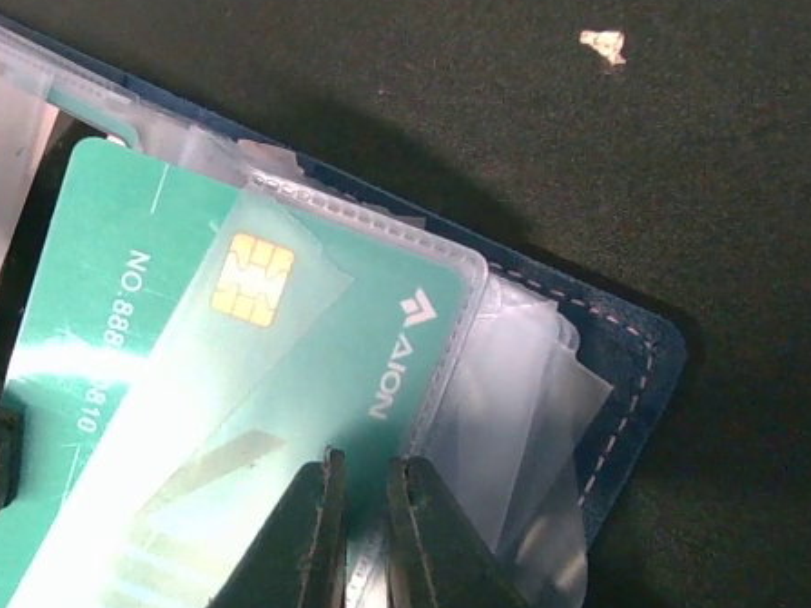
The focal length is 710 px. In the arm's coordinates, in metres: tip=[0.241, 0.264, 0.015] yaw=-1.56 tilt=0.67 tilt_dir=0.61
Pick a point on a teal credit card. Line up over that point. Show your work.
Teal credit card: pixel (220, 331)
Spot straight below the gripper: (365, 498)
Gap right in the picture ≈ -0.016 m
Gap up in the picture ≈ 0.022 m
Picture right, in the arm's axes = (cos(yaw), sin(yaw)) = (cos(-1.56), sin(-1.56)) = (0.011, -1.000)
Picture up, in the arm's axes = (-sin(yaw), cos(yaw)) = (1.000, 0.011)
Move = gap right × picture right + gap up × picture up = -0.016 × (0.011, -1.000) + 0.022 × (1.000, 0.011) = (0.022, 0.016) m
Goal = tip + move = (0.241, 0.264) + (0.022, 0.016) = (0.263, 0.280) m
Distance to move = √(0.022² + 0.016²) = 0.027 m
Lined up before the move (within 0.02 m)? 0.027 ≥ 0.02, so no
